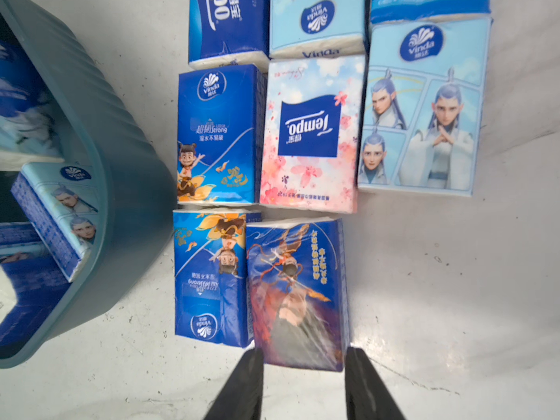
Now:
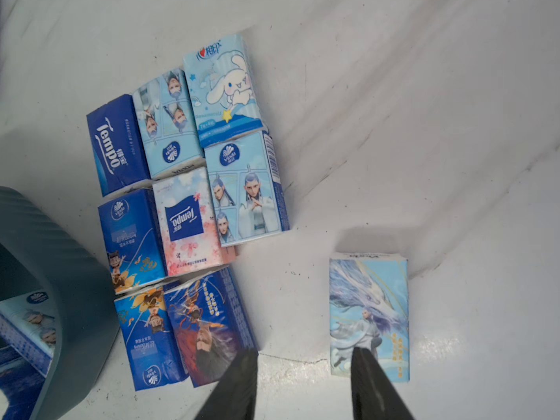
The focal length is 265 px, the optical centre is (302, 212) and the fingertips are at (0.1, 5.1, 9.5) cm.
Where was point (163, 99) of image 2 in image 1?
out of view
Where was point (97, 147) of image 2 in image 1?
out of view
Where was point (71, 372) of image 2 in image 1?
[101, 283]
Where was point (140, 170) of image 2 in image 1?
[256, 34]
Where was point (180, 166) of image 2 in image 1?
[322, 45]
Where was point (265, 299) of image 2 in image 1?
[380, 281]
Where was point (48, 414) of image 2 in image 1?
[65, 323]
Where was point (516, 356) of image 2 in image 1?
out of view
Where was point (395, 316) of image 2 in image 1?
out of view
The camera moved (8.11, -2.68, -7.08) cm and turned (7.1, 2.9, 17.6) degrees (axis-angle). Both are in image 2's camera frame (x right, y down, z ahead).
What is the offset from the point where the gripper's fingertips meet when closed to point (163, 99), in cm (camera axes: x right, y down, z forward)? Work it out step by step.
In image 1: out of view, so can't triangulate
Depth ≈ 21.6 cm
Right of the camera ≈ -11.3 cm
Down from the camera ≈ -8.5 cm
Offset = (right, down, depth) − fingertips = (-11.3, -8.5, 21.6) − (0.1, 5.1, 9.5) = (-11.4, -13.6, 12.1) cm
Between the fingers? no
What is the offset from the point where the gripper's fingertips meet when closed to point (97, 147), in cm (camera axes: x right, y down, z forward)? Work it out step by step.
In image 1: out of view, so can't triangulate
Depth ≈ 23.3 cm
Right of the camera ≈ -18.1 cm
Down from the camera ≈ -5.3 cm
Offset = (right, down, depth) − fingertips = (-18.1, -5.3, 23.3) − (0.1, 5.1, 9.5) = (-18.2, -10.4, 13.8) cm
Between the fingers? no
